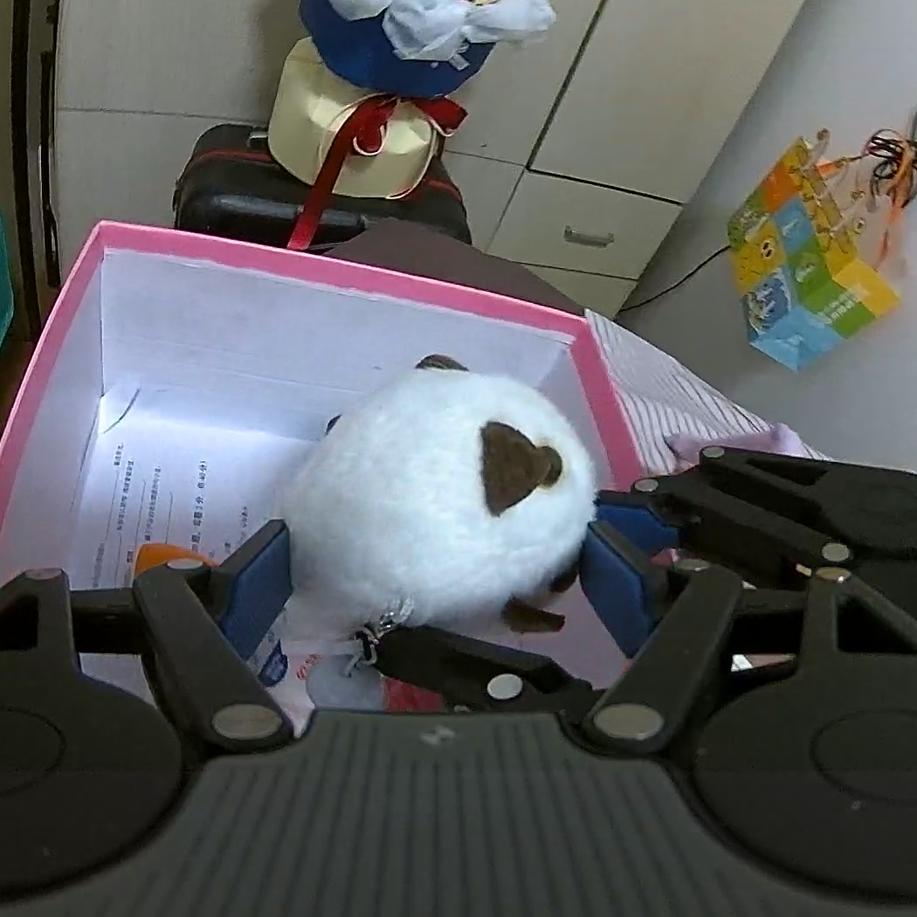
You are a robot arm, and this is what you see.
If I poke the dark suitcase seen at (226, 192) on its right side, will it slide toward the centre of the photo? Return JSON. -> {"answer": "no"}
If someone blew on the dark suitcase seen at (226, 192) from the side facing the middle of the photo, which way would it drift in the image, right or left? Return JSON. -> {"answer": "left"}
